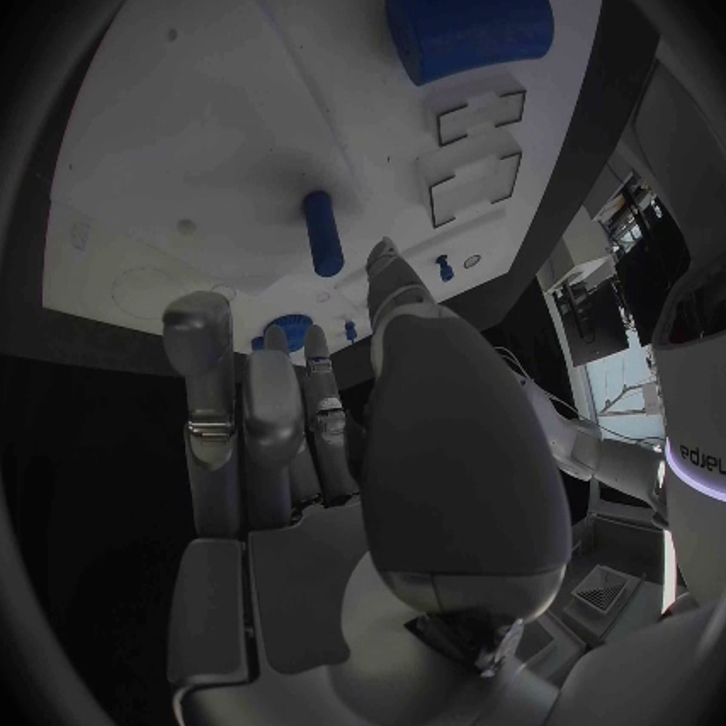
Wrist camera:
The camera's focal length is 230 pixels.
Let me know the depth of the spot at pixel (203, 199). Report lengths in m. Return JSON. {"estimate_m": 0.084}
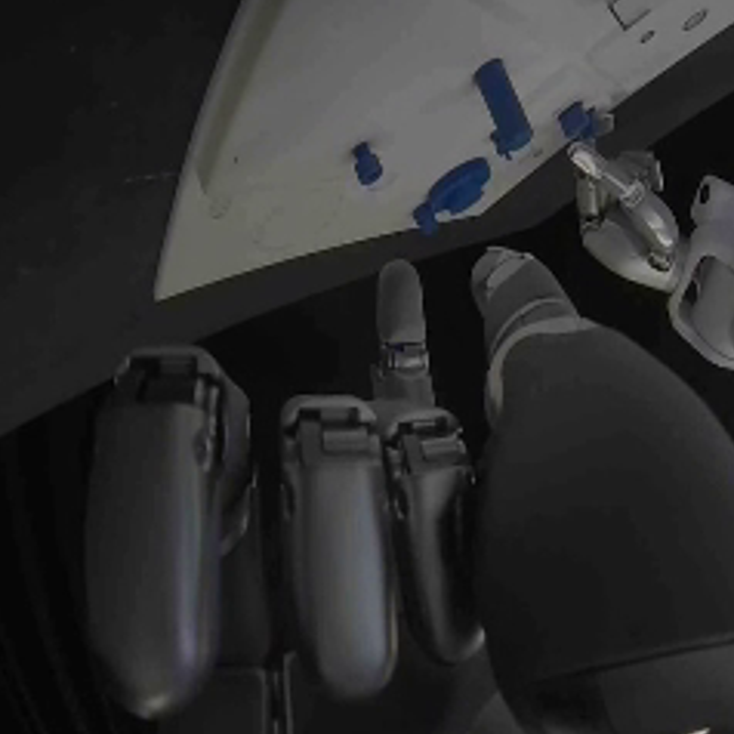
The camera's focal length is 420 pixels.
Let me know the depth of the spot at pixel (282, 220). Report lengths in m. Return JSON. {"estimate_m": 0.258}
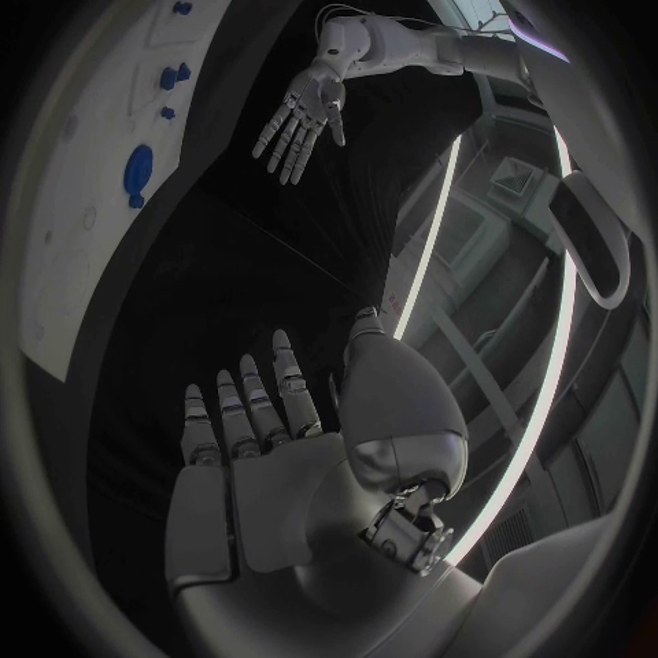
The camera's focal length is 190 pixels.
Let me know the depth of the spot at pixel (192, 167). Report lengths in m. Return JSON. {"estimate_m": 0.348}
